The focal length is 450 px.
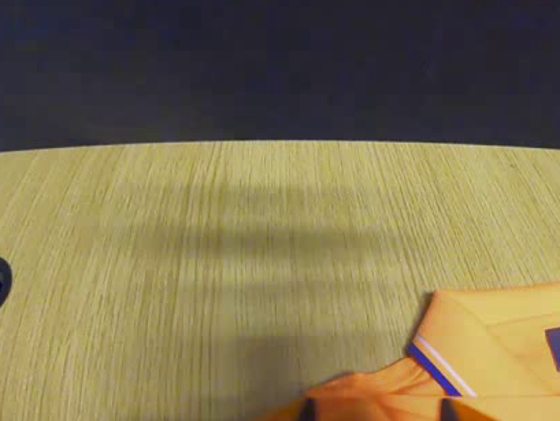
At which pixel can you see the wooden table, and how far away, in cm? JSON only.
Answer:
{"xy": [118, 269], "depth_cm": 25.7}

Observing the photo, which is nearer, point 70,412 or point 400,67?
point 70,412

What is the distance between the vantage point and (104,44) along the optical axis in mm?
262

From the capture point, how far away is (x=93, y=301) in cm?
24.0

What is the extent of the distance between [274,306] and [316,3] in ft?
0.663

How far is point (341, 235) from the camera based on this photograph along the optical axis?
27.1 cm

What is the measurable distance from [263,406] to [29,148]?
0.315 meters

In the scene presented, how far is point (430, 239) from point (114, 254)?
0.666 feet

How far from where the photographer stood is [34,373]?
0.203m

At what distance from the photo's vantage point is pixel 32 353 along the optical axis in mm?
213

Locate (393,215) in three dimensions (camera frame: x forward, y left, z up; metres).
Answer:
(0.282, -0.075, -0.004)

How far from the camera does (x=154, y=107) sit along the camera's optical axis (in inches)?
12.15

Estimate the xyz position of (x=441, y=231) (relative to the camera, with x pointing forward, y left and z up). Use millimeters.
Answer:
(272, -105, -15)

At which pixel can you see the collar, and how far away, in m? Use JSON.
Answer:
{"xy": [541, 347], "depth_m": 0.199}

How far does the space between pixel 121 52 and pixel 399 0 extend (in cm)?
18.3

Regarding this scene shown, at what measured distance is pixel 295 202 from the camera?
294 millimetres

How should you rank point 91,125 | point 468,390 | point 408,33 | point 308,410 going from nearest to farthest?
1. point 308,410
2. point 468,390
3. point 408,33
4. point 91,125

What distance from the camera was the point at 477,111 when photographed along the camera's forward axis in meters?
0.299
